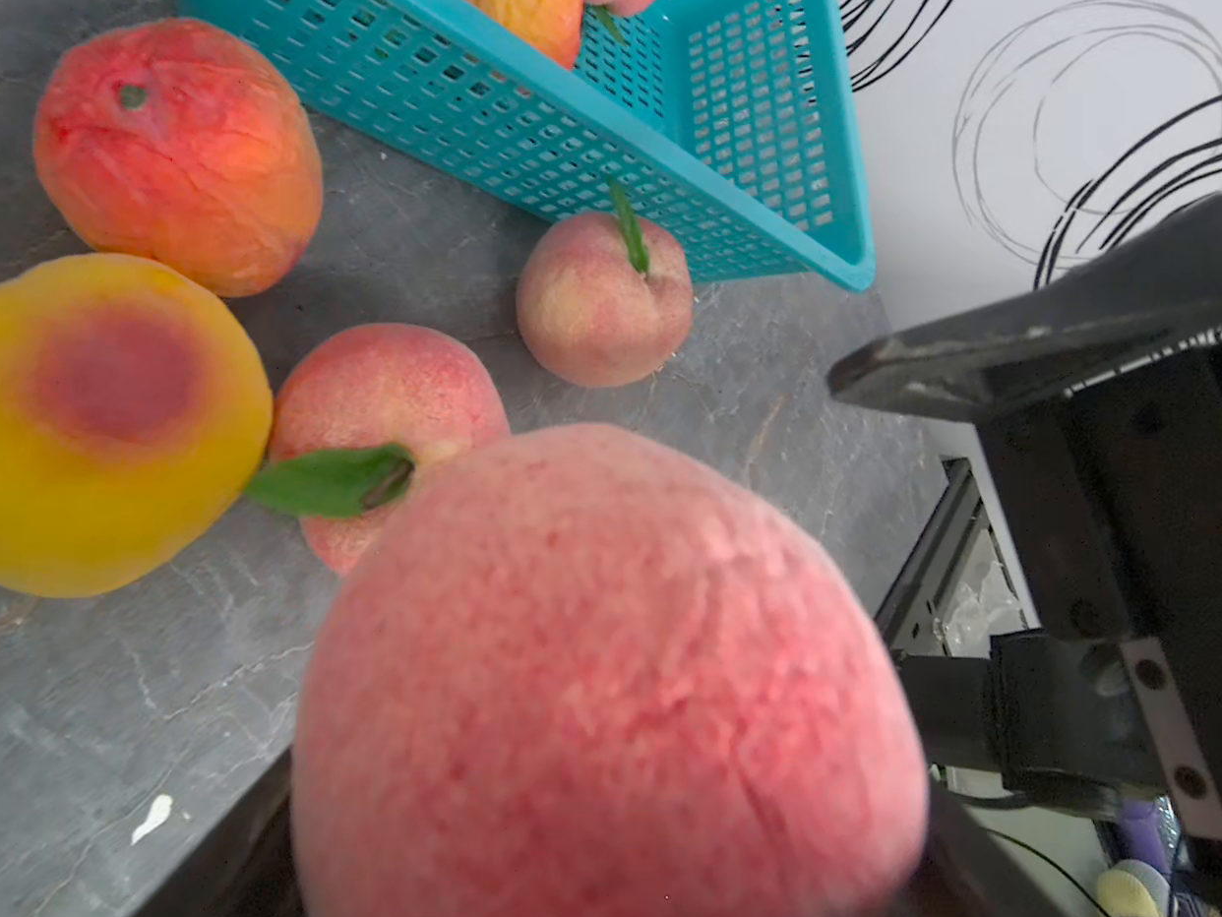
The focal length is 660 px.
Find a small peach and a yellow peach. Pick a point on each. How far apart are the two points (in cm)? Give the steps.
Small peach: pixel (605, 301), depth ≈ 26.7 cm
Yellow peach: pixel (57, 423), depth ≈ 13.3 cm
Difference across the image ≈ 12.0 cm
Depth difference = 26.7 − 13.3 = 13.4 cm
Straight-line distance = √(difference across the image² + depth difference²) = √(12.0² + 13.4²) = 18.0 cm
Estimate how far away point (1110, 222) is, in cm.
55.9
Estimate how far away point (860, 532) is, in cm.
50.0
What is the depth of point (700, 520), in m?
0.07
